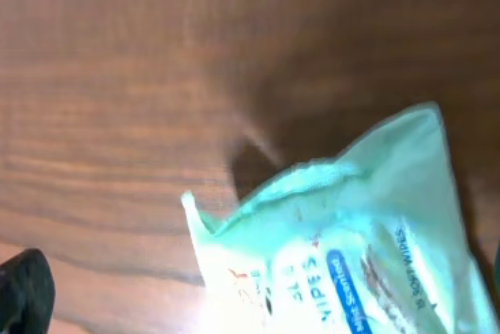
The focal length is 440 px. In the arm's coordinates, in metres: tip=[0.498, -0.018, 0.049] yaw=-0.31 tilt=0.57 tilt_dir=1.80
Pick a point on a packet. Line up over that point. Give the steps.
Packet: pixel (338, 263)
Going straight down, the gripper lands at: (287, 253)
Offset right in the image: about 0.014 m
Offset up in the image: about -0.001 m
Image right, in the arm's axes = (cos(yaw), sin(yaw)) = (cos(-0.31), sin(-0.31)) = (0.952, -0.305)
Image up, in the arm's axes = (-sin(yaw), cos(yaw)) = (0.305, 0.952)
Move = offset right * image right + offset up * image up = 0.014 * (0.952, -0.305) + (-0.001) * (0.305, 0.952) = (0.013, -0.005) m
New position = tip + move = (0.498, -0.018) + (0.013, -0.005) = (0.511, -0.023) m
Distance to move = sqrt(0.013^2 + (-0.005)^2) = 0.014 m
Lined up before the move (within 0.02 m)? 0.014 < 0.02, so yes
